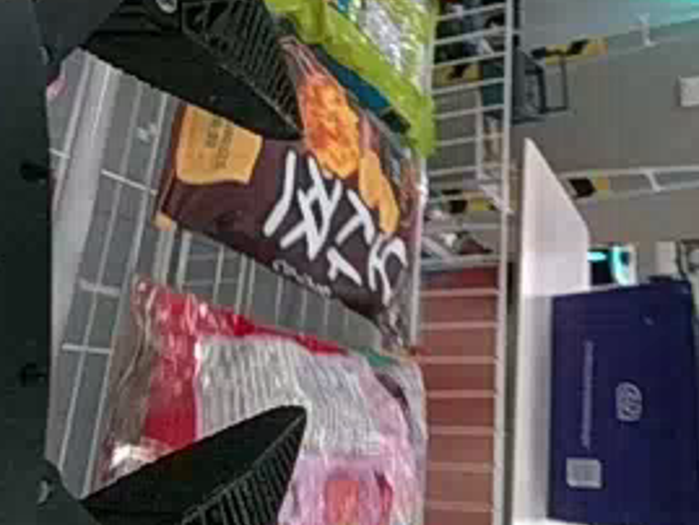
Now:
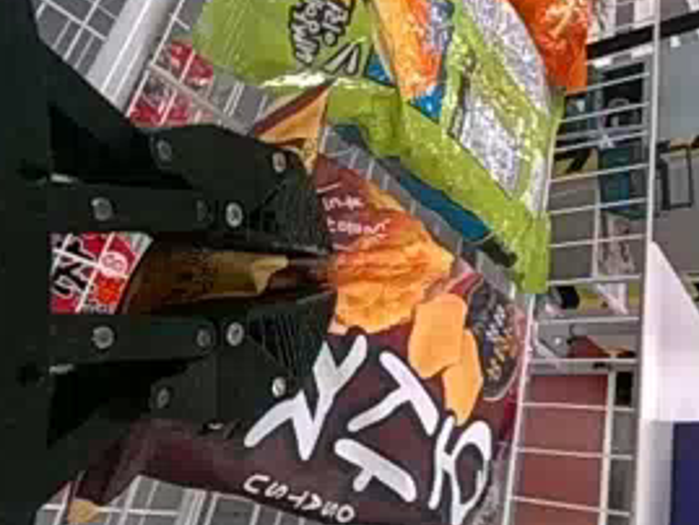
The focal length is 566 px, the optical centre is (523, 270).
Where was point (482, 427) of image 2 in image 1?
[399, 242]
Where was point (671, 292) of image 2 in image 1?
[546, 185]
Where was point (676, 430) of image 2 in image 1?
[554, 302]
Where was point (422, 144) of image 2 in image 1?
[338, 34]
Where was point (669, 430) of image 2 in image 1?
[547, 302]
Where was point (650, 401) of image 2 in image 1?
[530, 277]
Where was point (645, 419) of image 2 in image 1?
[526, 292]
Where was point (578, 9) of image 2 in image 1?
out of view
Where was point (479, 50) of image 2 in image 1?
out of view
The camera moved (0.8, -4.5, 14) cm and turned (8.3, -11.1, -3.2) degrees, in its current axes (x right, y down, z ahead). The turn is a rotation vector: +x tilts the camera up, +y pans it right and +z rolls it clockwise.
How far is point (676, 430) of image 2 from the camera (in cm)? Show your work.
Same point in image 1: (554, 302)
Lens distortion: small
With the camera's turn undone = (554, 302) rotated by (-8.3, 11.1, 3.2) degrees = (664, 393)
Disparity in y = 393 - 430 = -37 px
Pixels from centre = 393 - 270 = 123 px
Depth = (focal length * move down - pixels from centre * move ahead) / disparity = (566 * (-4.5) - 123 * 14) / (-37) = (-2547 - 1722) / (-37) = -4269 / (-37) = 115.4 cm
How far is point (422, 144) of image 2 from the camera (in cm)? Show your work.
Same point in image 1: (338, 34)
Lens distortion: small
With the camera's turn undone = (338, 34) rotated by (-8.3, 11.1, 3.2) degrees = (469, 127)
Disparity in x = 469 - 422 = 47 px
Pixels from centre = 469 - 523 = -54 px
Depth = (focal length * move right - pixels from centre * move ahead) / disparity = (566 * 0.8 - (-54) * 14) / 47 = (452.8 - (-756)) / 47 = 1208.8 / 47 = 25.7 cm
